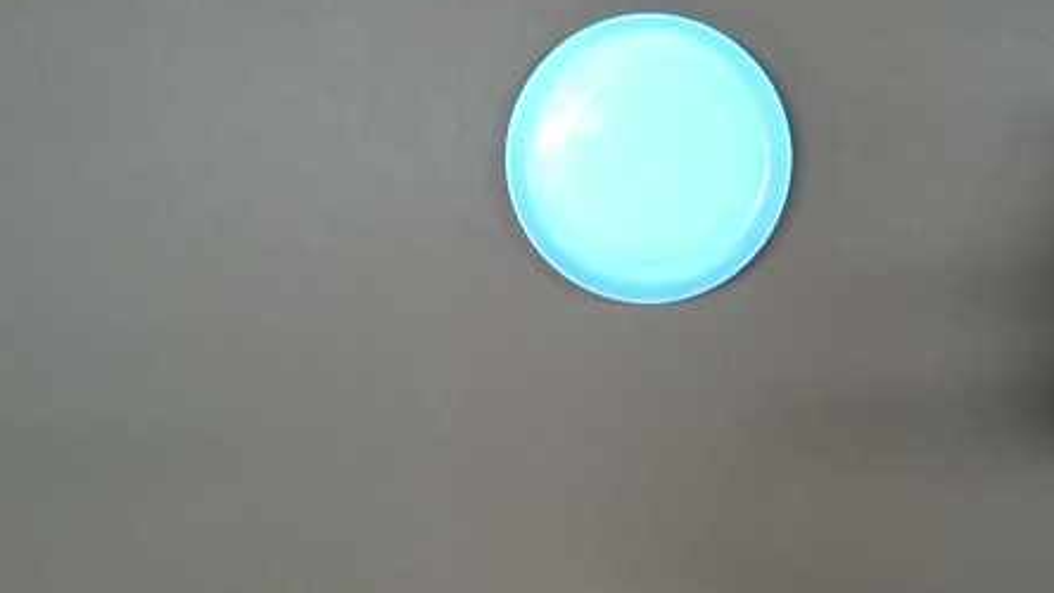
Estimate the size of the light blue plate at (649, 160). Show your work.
Real span: about 18.4 cm
Opposite edges: (649, 15), (649, 302)
Span in the image = 302 - 15 = 287 px
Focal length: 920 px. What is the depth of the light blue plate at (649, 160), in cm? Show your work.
Distance = focal length * real span / span in the image = 920 * 18.4 / 287 = 59.0 cm
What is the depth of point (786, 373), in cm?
63.1
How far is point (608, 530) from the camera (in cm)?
65.5
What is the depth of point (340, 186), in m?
0.628
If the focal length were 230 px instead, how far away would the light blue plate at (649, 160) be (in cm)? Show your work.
Distance = focal length * real span / span in the image = 230 * 18.4 / 287 = 14.7 cm
